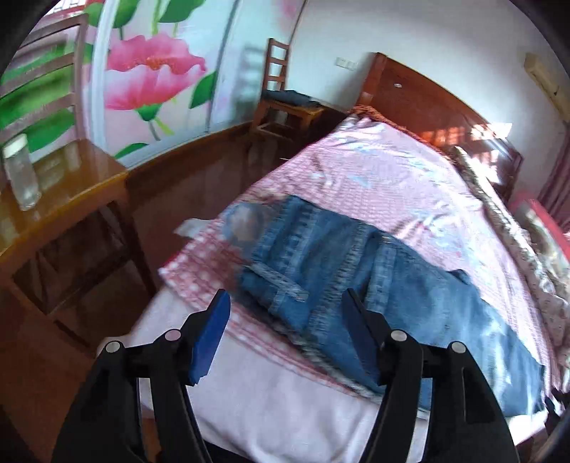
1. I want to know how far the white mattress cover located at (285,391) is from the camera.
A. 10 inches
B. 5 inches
B. 5 inches
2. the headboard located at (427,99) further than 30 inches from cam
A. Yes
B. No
A. Yes
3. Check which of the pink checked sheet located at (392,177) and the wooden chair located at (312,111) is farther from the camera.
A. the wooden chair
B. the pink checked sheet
A. the wooden chair
